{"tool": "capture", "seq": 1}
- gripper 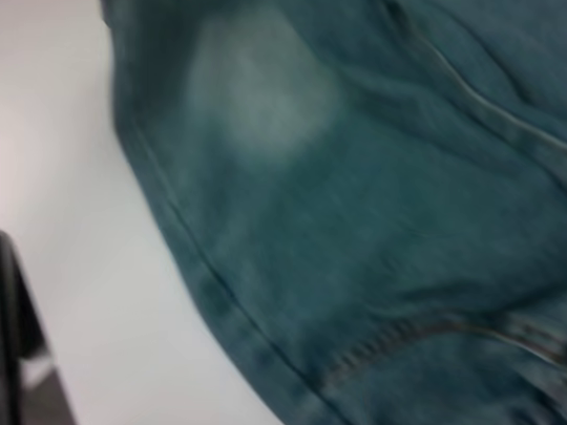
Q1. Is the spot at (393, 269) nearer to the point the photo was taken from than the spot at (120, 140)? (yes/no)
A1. yes

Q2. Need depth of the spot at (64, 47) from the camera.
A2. approx. 60.0cm

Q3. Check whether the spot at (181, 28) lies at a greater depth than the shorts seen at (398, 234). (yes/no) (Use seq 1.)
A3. yes

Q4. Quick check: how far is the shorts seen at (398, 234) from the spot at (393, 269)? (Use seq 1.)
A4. approx. 1.9cm

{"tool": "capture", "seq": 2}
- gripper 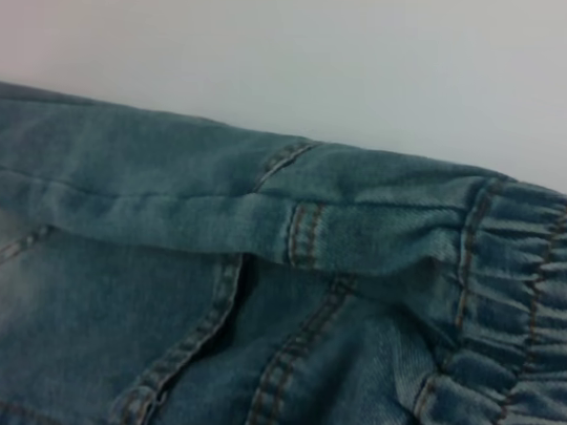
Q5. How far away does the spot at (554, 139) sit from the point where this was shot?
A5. approx. 25.7cm

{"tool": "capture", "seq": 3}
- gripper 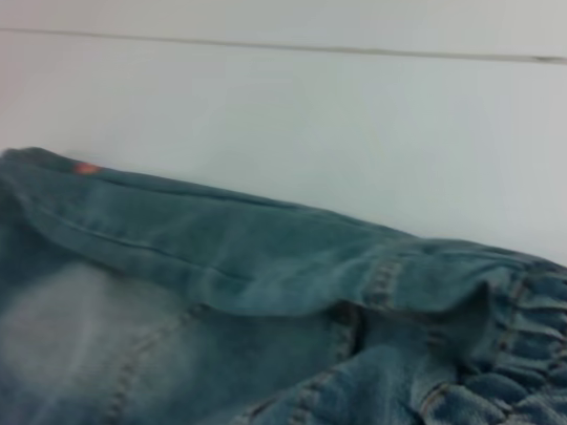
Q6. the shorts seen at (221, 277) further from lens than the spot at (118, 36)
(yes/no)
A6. no

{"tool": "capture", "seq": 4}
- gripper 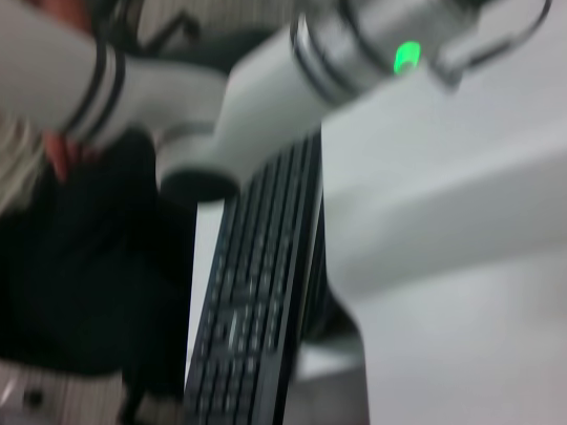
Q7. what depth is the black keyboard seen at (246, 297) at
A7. approx. 45.9cm

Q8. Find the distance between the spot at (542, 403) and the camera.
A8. approx. 30.2cm

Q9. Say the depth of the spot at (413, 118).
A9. approx. 43.9cm

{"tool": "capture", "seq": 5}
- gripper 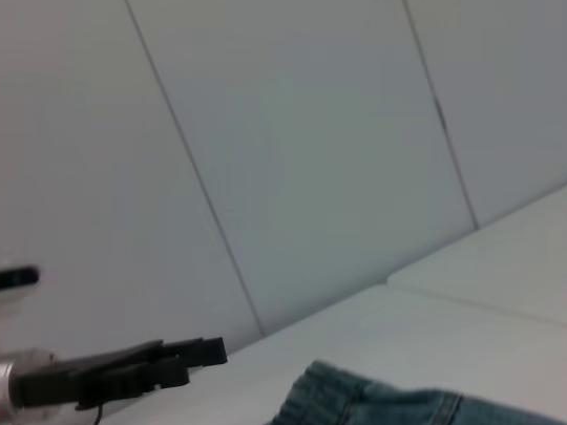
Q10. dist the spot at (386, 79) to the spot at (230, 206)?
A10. approx. 30.5cm

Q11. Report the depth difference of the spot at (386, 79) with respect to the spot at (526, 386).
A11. approx. 42.2cm

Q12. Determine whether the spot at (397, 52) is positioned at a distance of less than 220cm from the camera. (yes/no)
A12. yes

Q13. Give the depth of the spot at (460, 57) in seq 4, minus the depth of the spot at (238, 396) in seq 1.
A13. 11.5cm

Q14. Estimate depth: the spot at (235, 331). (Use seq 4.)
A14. approx. 45.4cm

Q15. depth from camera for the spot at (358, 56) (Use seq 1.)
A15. approx. 38.2cm

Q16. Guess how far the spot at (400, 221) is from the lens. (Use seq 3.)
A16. approx. 34.7cm

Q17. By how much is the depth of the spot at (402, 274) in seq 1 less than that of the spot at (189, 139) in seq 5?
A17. 55.0cm

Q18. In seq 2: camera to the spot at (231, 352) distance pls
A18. approx. 25.1cm

